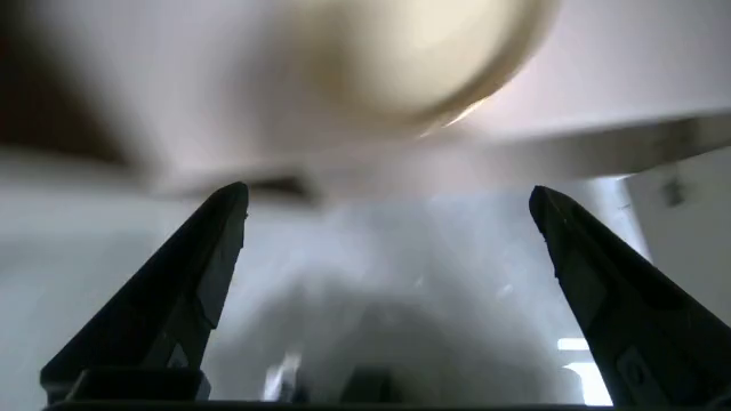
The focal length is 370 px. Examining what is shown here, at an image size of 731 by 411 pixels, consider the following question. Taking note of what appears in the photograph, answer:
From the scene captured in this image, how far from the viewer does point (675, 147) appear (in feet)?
1.139

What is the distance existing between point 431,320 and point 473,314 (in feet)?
0.223

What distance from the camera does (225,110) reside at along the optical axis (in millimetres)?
236

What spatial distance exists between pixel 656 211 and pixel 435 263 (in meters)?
0.306

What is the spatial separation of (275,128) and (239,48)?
63 millimetres

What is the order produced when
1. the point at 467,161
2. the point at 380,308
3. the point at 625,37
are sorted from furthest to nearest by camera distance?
1. the point at 380,308
2. the point at 467,161
3. the point at 625,37

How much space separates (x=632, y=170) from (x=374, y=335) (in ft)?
1.460

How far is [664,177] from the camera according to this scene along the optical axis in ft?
1.177

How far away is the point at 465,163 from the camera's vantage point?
0.442 metres

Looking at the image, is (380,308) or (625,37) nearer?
(625,37)

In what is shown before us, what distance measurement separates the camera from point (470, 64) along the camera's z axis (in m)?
0.196

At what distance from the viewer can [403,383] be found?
614 mm

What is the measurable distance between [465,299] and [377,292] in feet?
0.474

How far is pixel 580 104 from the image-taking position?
0.177 meters

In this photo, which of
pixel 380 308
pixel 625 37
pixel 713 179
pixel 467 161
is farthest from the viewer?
pixel 380 308

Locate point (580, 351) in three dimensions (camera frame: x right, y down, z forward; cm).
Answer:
(32.0, 21.4, 54.5)

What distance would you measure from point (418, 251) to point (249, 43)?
446 mm

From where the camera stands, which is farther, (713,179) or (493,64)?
(713,179)

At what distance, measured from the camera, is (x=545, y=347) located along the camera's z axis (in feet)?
1.833

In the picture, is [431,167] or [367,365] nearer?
[431,167]

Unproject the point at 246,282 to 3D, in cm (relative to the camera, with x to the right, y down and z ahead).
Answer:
(-22.4, 14.7, 71.1)

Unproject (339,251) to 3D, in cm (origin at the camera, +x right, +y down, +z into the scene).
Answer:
(-4.2, 8.0, 65.2)

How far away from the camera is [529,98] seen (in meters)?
0.185
